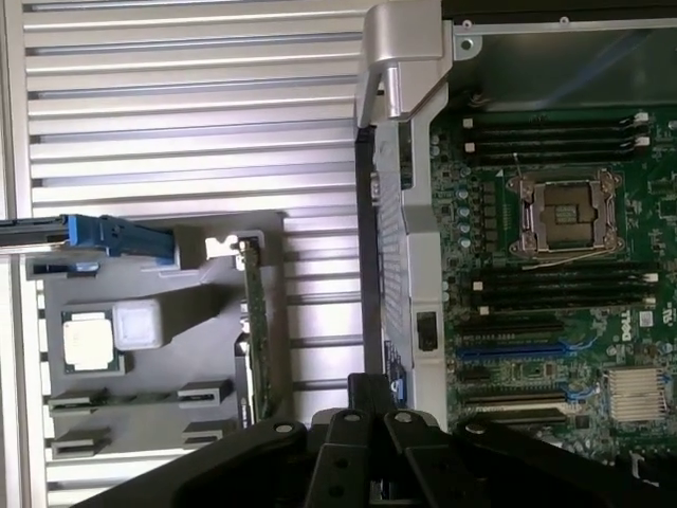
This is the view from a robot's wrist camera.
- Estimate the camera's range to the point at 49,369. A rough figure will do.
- Approx. 38 centimeters.
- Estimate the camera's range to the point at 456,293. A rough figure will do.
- Approx. 36 centimeters.
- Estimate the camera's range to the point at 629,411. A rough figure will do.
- Approx. 36 centimeters.
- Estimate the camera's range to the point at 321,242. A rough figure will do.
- Approx. 38 centimeters.
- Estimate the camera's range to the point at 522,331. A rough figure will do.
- Approx. 36 centimeters.
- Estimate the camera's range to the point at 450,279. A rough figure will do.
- Approx. 36 centimeters.
